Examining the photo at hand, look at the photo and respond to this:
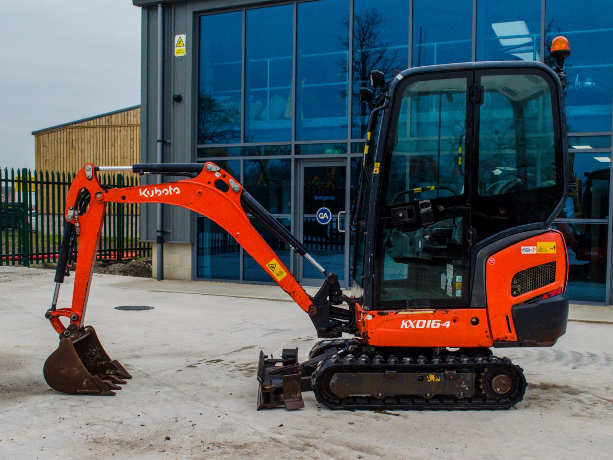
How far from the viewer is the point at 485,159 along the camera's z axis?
4.93 m

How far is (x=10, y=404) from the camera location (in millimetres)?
5093

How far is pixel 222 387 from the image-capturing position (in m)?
5.62

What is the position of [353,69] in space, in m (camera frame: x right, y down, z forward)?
(0.92, -3.12, 11.94)

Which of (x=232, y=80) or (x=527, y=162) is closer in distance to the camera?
(x=527, y=162)

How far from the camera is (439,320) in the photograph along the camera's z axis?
493cm

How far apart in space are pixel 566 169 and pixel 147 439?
12.5ft

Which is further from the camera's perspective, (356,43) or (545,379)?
(356,43)

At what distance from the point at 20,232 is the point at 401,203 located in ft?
41.9

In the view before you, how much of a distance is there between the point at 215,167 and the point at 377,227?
5.15 ft

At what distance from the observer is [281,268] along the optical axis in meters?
5.52

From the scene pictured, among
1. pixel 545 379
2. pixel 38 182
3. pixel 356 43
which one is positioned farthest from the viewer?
pixel 38 182

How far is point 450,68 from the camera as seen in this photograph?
4942 millimetres

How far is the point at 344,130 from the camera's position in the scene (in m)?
12.0

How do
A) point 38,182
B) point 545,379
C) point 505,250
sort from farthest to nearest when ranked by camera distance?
1. point 38,182
2. point 545,379
3. point 505,250

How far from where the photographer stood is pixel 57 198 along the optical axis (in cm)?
1577

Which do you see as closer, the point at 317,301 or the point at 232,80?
the point at 317,301

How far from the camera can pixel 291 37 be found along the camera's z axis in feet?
41.3

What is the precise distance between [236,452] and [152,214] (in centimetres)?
1004

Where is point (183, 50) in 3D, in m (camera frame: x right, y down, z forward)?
(-2.68, -3.92, 13.40)

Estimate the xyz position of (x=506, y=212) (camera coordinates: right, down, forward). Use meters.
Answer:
(1.61, -0.14, 4.94)

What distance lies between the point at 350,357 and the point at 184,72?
10007 millimetres

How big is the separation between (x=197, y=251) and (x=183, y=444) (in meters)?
9.35
